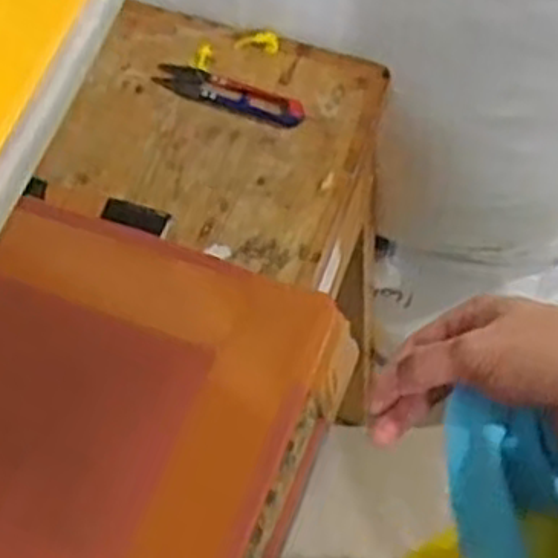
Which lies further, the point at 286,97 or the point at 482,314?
the point at 286,97

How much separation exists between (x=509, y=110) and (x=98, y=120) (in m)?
0.31

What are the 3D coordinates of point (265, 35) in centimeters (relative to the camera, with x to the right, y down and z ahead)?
(-1.0, -18.2, 73.0)

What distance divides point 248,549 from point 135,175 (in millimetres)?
317

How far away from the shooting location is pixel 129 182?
67.9 centimetres

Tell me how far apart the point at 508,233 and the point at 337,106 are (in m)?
0.25

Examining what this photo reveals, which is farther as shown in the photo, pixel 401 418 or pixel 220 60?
pixel 220 60

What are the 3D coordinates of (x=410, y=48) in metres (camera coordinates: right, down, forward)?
(0.097, -0.170, 0.710)

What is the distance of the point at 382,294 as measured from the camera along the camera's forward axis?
109.0cm

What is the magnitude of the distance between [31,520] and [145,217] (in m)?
0.28

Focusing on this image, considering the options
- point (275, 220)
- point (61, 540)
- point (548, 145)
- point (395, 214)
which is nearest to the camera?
point (61, 540)

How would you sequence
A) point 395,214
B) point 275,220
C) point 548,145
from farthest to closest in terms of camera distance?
1. point 395,214
2. point 548,145
3. point 275,220

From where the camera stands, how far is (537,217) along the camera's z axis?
84.9 centimetres

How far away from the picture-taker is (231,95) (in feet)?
2.30

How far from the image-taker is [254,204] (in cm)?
66.3

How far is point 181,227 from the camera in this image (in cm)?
66.7

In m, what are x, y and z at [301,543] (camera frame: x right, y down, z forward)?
(0.031, 0.361, 1.310)

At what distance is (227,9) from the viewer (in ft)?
2.41

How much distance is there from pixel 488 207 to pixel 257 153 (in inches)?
9.24

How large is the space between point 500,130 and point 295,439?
14.59 inches

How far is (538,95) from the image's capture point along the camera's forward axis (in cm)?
71.6

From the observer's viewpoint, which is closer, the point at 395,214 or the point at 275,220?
the point at 275,220

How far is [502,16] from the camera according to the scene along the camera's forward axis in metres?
0.68
